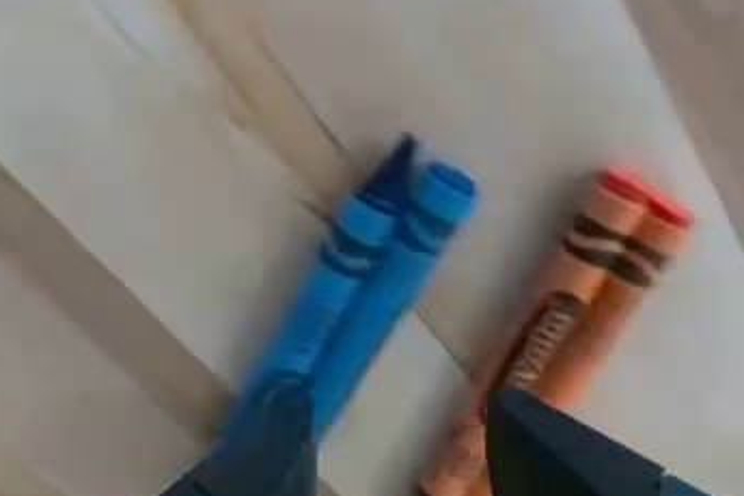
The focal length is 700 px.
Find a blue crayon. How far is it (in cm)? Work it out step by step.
Pixel: (363, 227)
Edges: (281, 378), (410, 141)
Size in pixels = sqrt((410 - 281)^2 + (378 - 141)^2) = 270 px
Real size ≈ 4.4 cm
Depth = focal length * real size / size in pixels = 700 * 4.4 / 270 = 11.4 cm
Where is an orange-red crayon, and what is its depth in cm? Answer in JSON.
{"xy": [656, 242], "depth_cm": 11.0}
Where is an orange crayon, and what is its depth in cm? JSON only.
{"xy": [613, 210], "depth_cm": 10.7}
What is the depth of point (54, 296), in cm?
11.8
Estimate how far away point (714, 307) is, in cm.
12.4
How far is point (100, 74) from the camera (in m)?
0.101
